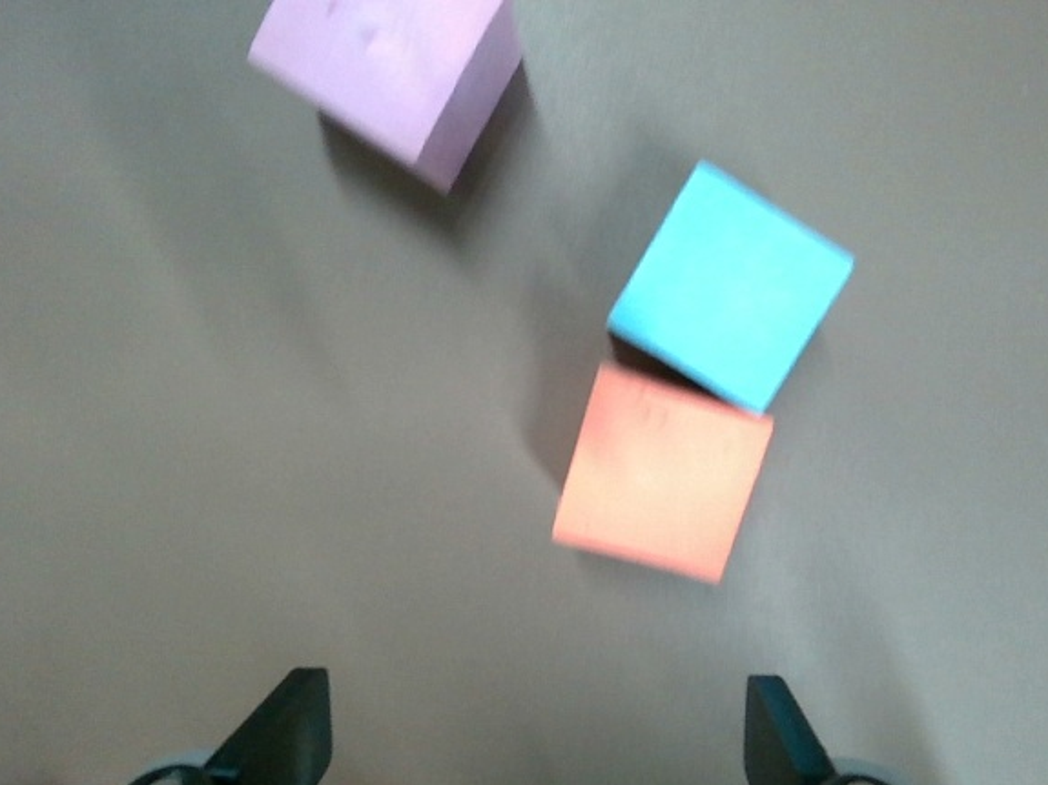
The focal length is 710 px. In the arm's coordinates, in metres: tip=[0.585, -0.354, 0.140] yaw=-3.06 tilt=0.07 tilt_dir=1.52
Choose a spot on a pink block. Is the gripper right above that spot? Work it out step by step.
Pink block: at (387, 75)
Spot straight below the gripper: (563, 534)
Error right in the image ≈ -0.049 m
Error up in the image ≈ 0.170 m
Image right, in the arm's axes = (cos(yaw), sin(yaw)) = (cos(-3.06), sin(-3.06)) = (-0.997, -0.082)
Image up, in the arm's axes = (-sin(yaw), cos(yaw)) = (0.082, -0.997)
Move = error right × image right + error up × image up = -0.049 × (-0.997, -0.082) + 0.170 × (0.082, -0.997) = (0.063, -0.165) m
New position = tip + move = (0.585, -0.354) + (0.063, -0.165) = (0.648, -0.519) m
Distance to move = √(0.063² + (-0.165)²) = 0.177 m
Lined up (within 0.02 m)? 0.177 ≥ 0.02, so no
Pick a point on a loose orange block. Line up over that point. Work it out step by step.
Loose orange block: at (664, 474)
Spot straight below the gripper: (563, 534)
Error right in the image ≈ 0.038 m
Error up in the image ≈ 0.038 m
Image right, in the arm's axes = (cos(yaw), sin(yaw)) = (cos(-3.06), sin(-3.06)) = (-0.997, -0.082)
Image up, in the arm's axes = (-sin(yaw), cos(yaw)) = (0.082, -0.997)
Move = error right × image right + error up × image up = 0.038 × (-0.997, -0.082) + 0.038 × (0.082, -0.997) = (-0.035, -0.041) m
New position = tip + move = (0.585, -0.354) + (-0.035, -0.041) = (0.550, -0.395) m
Distance to move = √((-0.035)² + (-0.041)²) = 0.054 m
Lined up to begin with (within 0.02 m)? 0.054 ≥ 0.02, so no
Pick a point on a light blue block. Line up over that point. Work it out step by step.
Light blue block: at (729, 285)
Spot straight below the gripper: (563, 534)
Error right in the image ≈ 0.060 m
Error up in the image ≈ 0.101 m
Image right, in the arm's axes = (cos(yaw), sin(yaw)) = (cos(-3.06), sin(-3.06)) = (-0.997, -0.082)
Image up, in the arm's axes = (-sin(yaw), cos(yaw)) = (0.082, -0.997)
Move = error right × image right + error up × image up = 0.060 × (-0.997, -0.082) + 0.101 × (0.082, -0.997) = (-0.052, -0.106) m
New position = tip + move = (0.585, -0.354) + (-0.052, -0.106) = (0.533, -0.460) m
Distance to move = √((-0.052)² + (-0.106)²) = 0.118 m
Lined up to begin with (within 0.02 m)? 0.118 ≥ 0.02, so no
